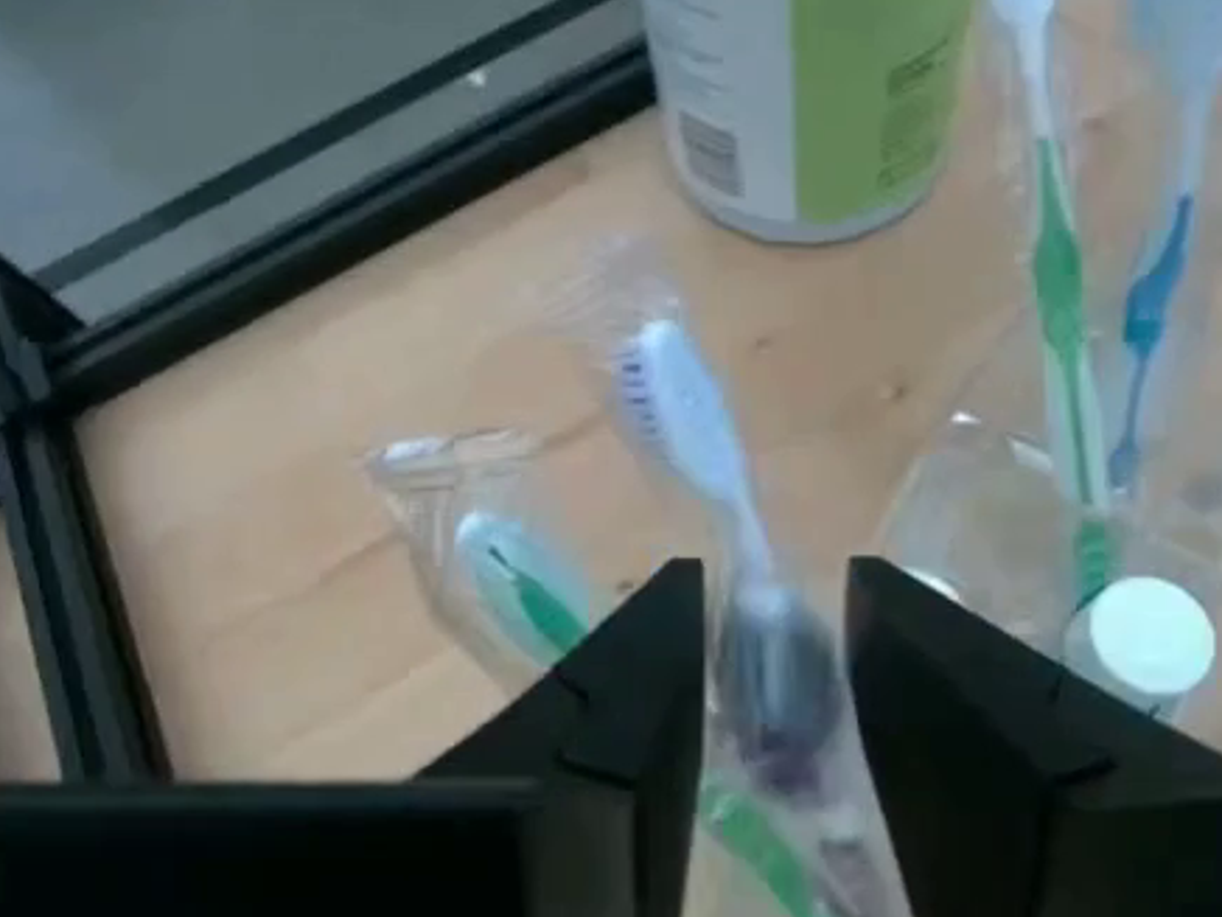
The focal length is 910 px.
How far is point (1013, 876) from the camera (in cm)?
6.4
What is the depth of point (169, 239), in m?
1.601
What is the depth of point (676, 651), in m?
0.080
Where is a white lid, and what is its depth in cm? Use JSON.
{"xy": [1147, 618], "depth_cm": 14.3}
